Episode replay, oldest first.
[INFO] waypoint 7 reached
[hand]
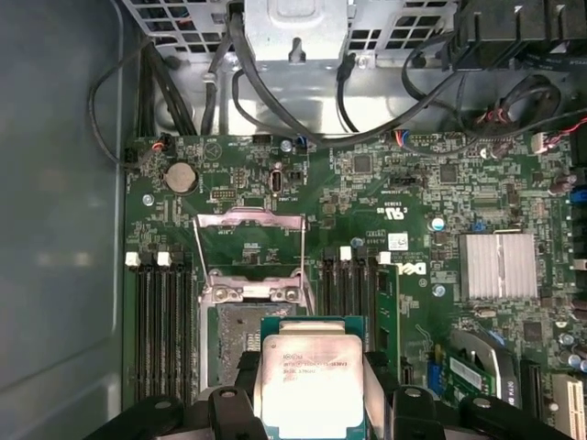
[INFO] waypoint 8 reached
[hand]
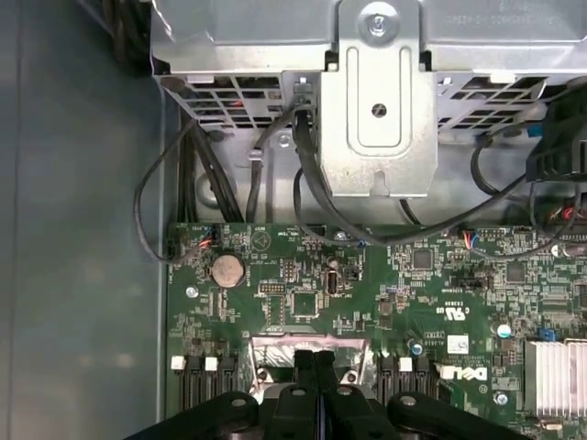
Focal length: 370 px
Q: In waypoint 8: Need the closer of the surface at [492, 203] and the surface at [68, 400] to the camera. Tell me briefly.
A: I'd say the surface at [68, 400].
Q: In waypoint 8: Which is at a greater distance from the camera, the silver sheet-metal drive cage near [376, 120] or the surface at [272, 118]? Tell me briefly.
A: It would be the surface at [272, 118].
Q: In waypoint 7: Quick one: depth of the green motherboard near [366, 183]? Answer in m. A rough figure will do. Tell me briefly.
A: The green motherboard near [366, 183] sits about 0.25 metres away.
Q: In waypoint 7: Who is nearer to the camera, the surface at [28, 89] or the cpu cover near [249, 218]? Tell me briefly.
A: The nearer one is the surface at [28, 89].
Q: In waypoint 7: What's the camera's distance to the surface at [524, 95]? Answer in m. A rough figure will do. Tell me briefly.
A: The camera is 0.23 metres from the surface at [524, 95].
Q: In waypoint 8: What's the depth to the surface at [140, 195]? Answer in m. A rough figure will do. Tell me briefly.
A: I'd estimate 0.20 metres.
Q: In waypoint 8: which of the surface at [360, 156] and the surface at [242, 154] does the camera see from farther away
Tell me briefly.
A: Looks like the surface at [242, 154].
